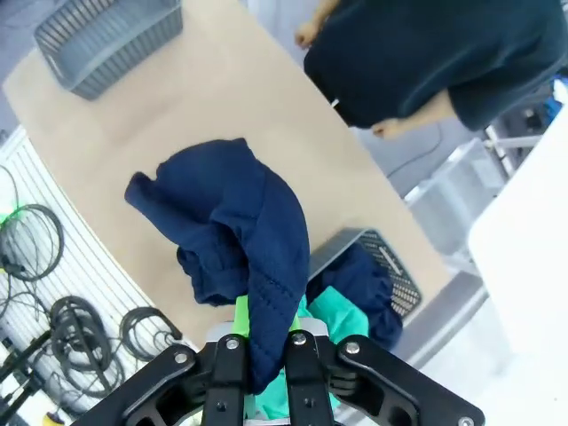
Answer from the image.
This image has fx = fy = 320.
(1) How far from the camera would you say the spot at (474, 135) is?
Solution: 1768 mm
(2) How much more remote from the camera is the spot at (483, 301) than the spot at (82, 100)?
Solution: 1204 mm
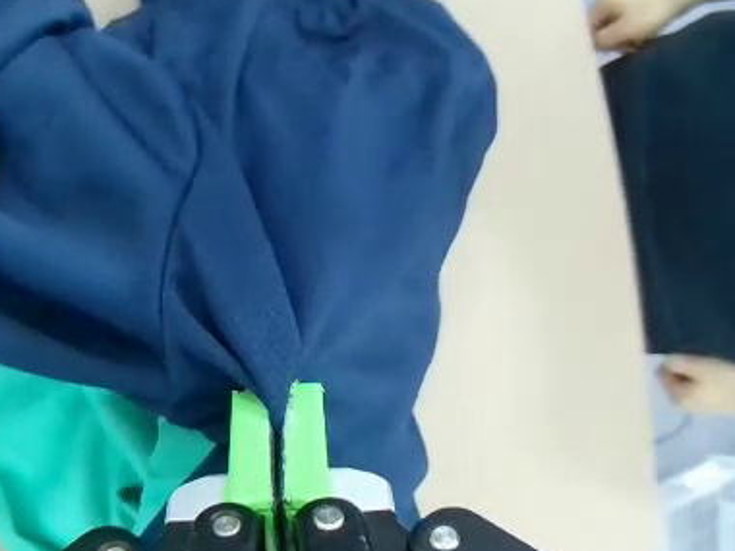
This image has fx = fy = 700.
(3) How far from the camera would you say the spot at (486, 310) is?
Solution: 424 mm
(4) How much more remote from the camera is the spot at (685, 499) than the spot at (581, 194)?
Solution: 958 mm
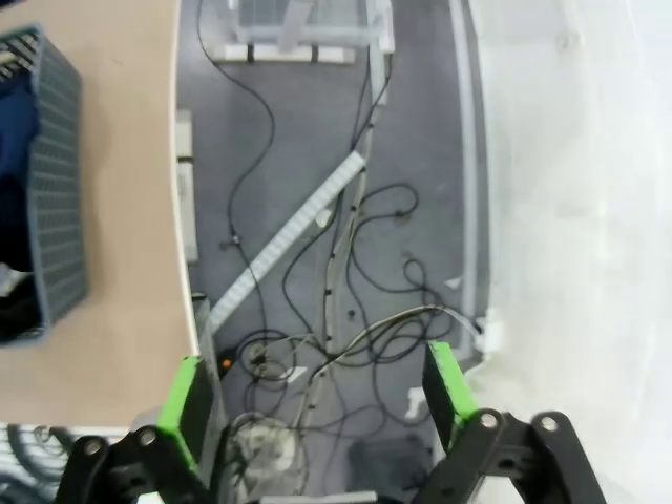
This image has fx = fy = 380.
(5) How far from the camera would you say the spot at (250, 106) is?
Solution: 1228 mm
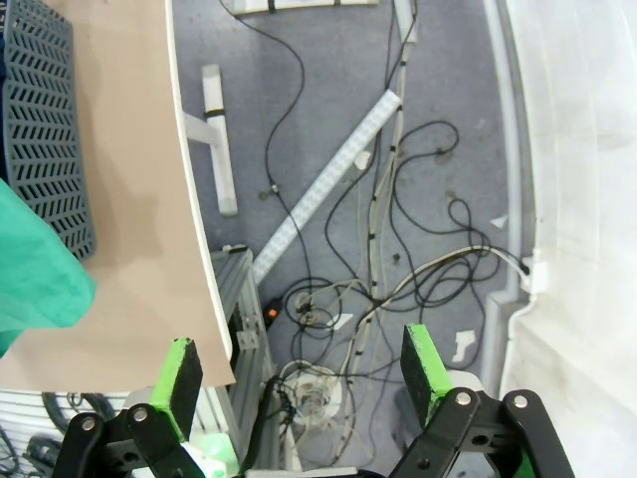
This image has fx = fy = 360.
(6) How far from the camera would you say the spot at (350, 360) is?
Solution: 1362 mm
